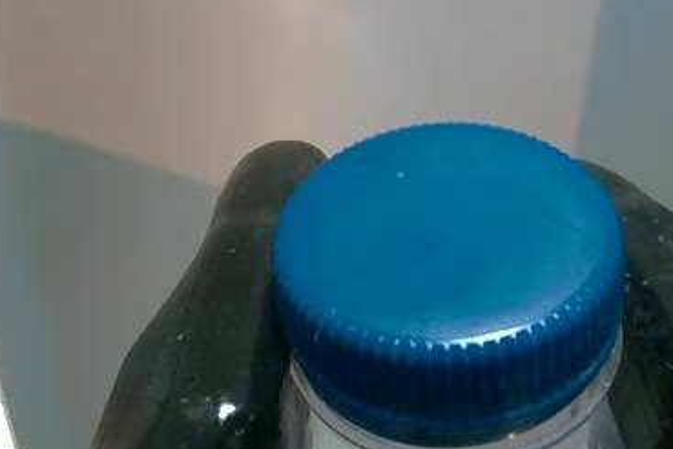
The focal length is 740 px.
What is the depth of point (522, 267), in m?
0.060
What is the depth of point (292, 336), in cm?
6.2
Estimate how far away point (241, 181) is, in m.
0.082
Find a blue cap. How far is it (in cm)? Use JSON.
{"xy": [449, 254], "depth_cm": 6.1}
